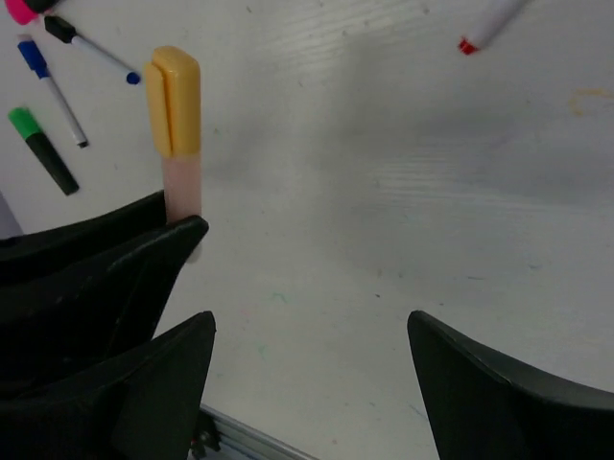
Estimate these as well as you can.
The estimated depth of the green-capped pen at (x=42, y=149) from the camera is 16.8in.
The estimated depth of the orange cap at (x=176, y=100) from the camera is 6.0in.
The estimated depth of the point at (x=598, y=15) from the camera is 5.8in.
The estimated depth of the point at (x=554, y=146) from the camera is 6.8in.
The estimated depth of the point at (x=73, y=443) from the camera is 2.6in.
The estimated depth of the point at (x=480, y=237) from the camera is 8.4in.
